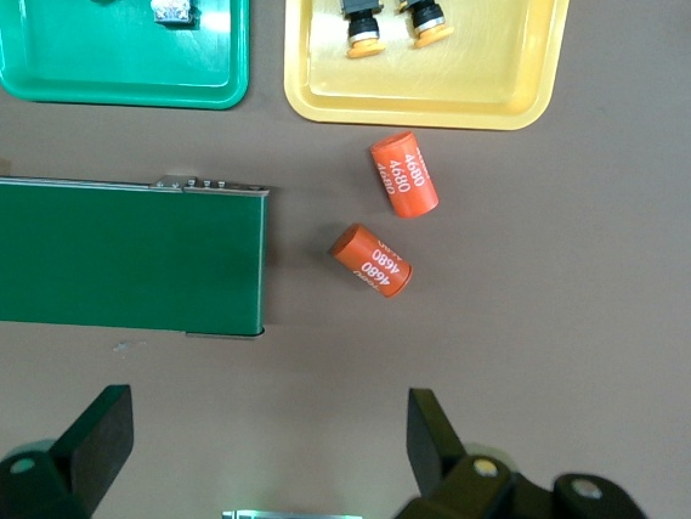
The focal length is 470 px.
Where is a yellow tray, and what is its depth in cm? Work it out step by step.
Position in the image: (485, 78)
Edge pixels: (285, 26), (562, 33)
Apparent size = √((562 − 285)² + (33 − 26)²) = 277 px
Real size ≈ 26.6 cm
Depth = focal length × real size ÷ apparent size = 470 × 26.6 ÷ 277 = 45.1 cm
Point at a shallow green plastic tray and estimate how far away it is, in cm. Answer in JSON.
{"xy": [63, 48], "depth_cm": 47.9}
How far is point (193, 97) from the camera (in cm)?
47.2
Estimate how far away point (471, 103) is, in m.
0.49
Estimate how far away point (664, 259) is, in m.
0.54
